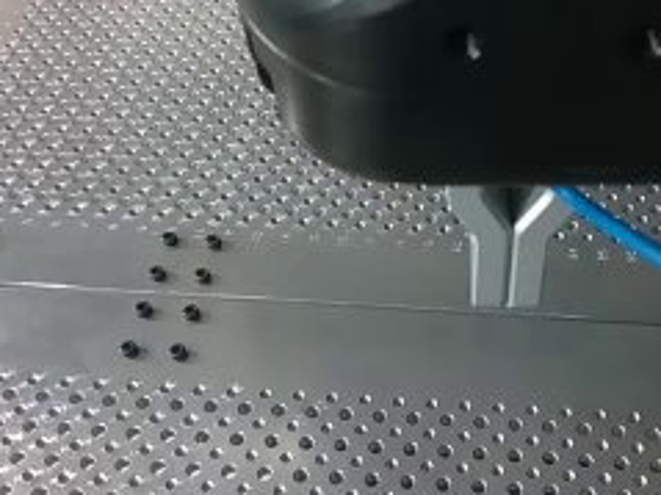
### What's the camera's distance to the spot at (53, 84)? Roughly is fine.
72 cm

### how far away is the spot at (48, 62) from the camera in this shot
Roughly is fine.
74 cm

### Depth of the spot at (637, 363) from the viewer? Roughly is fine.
50 cm

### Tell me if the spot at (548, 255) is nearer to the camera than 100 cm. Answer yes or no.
yes

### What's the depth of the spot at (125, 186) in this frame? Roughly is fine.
64 cm

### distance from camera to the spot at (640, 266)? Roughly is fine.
55 cm

